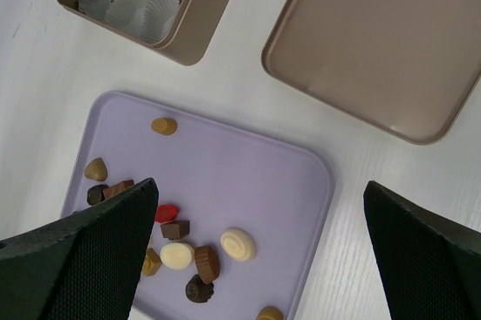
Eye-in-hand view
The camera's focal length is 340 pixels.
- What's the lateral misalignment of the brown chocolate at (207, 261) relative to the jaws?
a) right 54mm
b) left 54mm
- b
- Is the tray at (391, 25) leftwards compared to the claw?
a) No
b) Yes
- a
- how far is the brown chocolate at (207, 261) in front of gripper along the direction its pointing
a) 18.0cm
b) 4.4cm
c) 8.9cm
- b
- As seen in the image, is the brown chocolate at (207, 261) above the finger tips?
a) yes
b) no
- b
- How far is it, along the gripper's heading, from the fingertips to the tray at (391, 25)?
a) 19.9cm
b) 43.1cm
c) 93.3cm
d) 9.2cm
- a
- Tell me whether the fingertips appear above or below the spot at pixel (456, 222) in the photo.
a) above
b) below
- a
